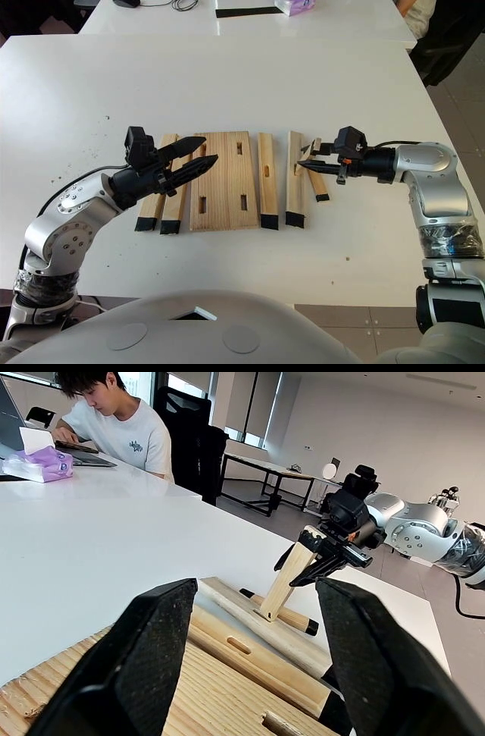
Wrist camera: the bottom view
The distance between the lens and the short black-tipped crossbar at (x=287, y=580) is 293 mm.
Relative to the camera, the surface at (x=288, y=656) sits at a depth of 281 mm.
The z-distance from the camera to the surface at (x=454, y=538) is 277 mm.
